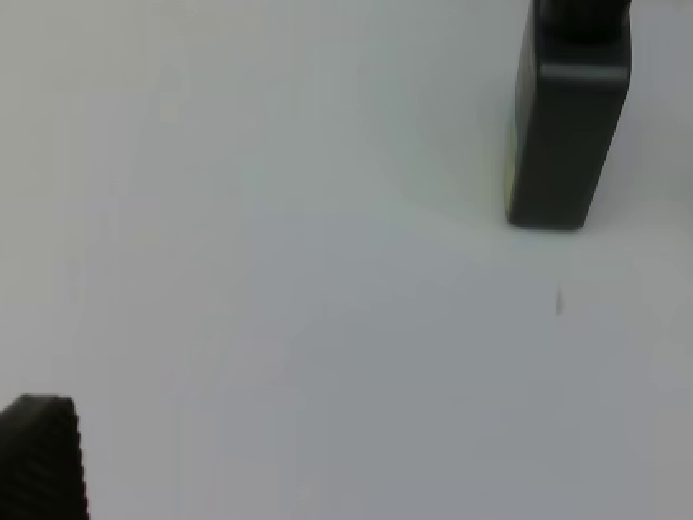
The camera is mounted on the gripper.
### If you counted objects on each side of the photo's vertical midline, which side's count, right or left, would leave out the pump bottle near column 572, row 106? Answer in JSON.
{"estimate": "left"}

### If the pump bottle near column 572, row 106 were knocked straight sideways toward the farther of the photo's left and right edges, which edge would it head for, left or right? Answer in JSON.
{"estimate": "left"}

